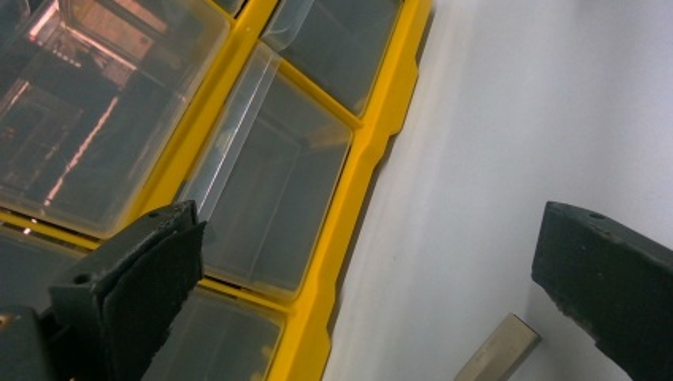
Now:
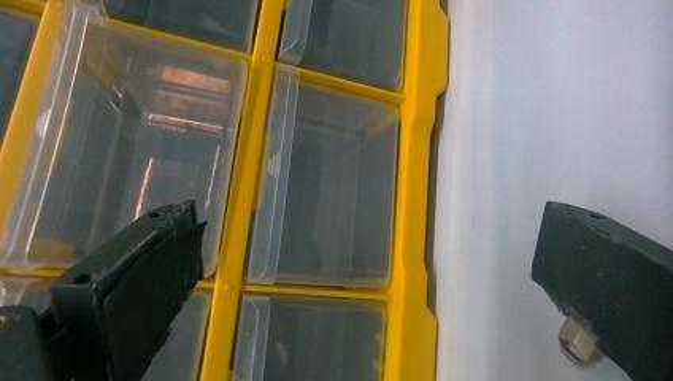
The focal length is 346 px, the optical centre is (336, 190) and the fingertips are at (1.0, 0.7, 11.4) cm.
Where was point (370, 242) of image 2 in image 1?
[283, 249]
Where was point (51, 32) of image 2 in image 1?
out of view
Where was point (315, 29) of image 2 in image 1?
[304, 27]
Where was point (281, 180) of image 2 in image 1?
[227, 160]
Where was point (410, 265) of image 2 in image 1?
[322, 285]
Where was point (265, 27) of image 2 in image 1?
[259, 2]
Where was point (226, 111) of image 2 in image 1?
[189, 64]
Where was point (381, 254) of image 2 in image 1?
[295, 266]
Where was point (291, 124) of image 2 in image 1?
[256, 106]
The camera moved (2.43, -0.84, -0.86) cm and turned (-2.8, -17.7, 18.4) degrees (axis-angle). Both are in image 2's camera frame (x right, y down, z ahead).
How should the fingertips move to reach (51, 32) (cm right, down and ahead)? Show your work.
Match in image 1: out of view, so can't triangulate
Depth by eye: about 15.7 cm
Right of the camera: about -13.1 cm
Down from the camera: about -7.3 cm
From the fingertips = (right, down, depth) - fingertips = (-13.1, -7.3, 15.7) - (1.0, 0.7, 11.4) = (-14.1, -8.0, 4.3) cm
Between the fingers? no
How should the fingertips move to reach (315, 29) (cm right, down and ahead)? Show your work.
Match in image 1: (304, 27)
Lens distortion: small
Corrected for the turn = (304, 27) rotated by (2.8, 17.7, -18.4) degrees = (356, 8)
Parallax in x = 356 - 315 = 41 px
Pixels from centre = 356 - 336 = 20 px
Depth = (focal length * move right - pixels from centre * move ahead) / parallax = (346 * 2.43 - 20 * (-0.86)) / 41 = (840.78 - (-17.2)) / 41 = 857.98 / 41 = 20.9 cm
Right of the camera = (x - centre x) * depth / focal length = (315 - 336) * 20.9 / 346 = -1.3 cm
Down from the camera = (y - centre y) * depth / focal length = (29 - 190) * 20.9 / 346 = -9.7 cm
From the fingertips = (right, down, depth) - fingertips = (-1.3, -9.7, 20.9) - (1.0, 0.7, 11.4) = (-2.3, -10.4, 9.5) cm
Between the fingers? no
